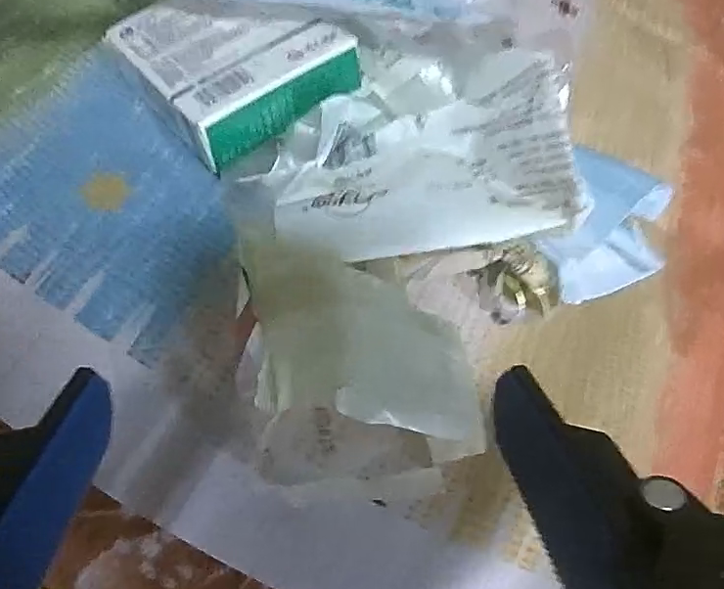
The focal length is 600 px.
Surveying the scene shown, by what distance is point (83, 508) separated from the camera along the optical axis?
0.562 ft

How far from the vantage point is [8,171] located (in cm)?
21.0

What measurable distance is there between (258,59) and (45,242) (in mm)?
106

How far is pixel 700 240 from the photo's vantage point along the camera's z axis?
0.309 metres

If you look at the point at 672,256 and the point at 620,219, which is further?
the point at 672,256

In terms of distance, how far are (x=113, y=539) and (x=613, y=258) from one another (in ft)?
0.757

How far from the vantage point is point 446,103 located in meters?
0.221

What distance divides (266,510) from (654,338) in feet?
0.619

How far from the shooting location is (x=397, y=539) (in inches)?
7.45

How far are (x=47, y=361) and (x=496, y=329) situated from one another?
170 mm

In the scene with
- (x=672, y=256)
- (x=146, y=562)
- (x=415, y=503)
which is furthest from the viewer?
(x=672, y=256)

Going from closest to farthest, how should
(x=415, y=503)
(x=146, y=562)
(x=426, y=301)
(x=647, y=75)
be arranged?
1. (x=146, y=562)
2. (x=415, y=503)
3. (x=426, y=301)
4. (x=647, y=75)

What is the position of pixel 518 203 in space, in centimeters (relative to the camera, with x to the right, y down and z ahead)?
(5.7, -3.2, 21.2)

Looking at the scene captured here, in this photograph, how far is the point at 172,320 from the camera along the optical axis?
0.203 meters

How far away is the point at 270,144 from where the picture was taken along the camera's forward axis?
0.209 meters

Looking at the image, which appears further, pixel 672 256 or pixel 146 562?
pixel 672 256

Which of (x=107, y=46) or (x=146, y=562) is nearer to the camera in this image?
(x=146, y=562)

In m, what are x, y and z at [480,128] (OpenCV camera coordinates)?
(0.046, -0.062, 0.219)

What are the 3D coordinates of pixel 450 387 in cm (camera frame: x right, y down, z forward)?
(2.5, 2.7, 16.9)

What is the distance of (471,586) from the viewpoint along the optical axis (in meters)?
0.186

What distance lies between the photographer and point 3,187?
206 mm

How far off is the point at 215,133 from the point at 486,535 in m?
0.168
